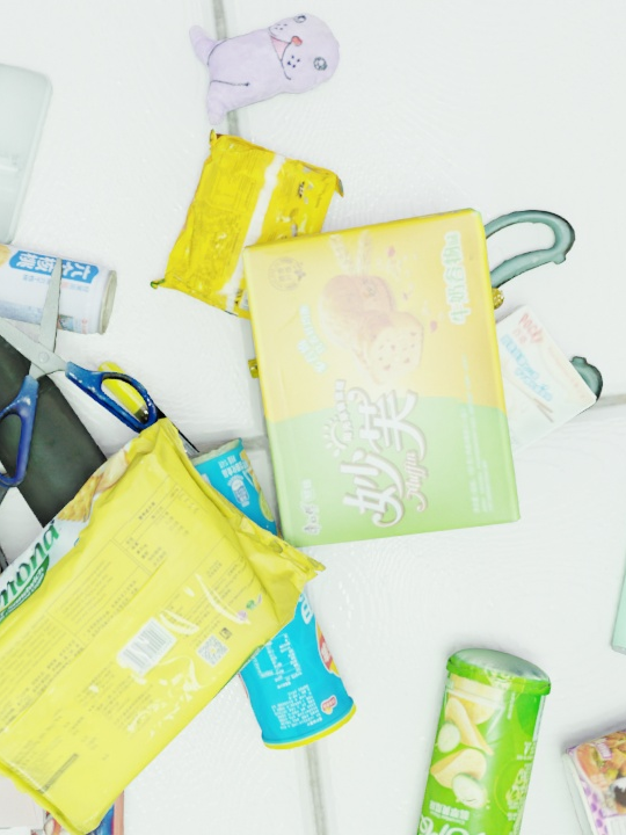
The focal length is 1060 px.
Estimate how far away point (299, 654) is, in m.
0.719
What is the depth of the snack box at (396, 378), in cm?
72.3
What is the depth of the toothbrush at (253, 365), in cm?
77.7
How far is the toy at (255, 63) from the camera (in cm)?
78.9
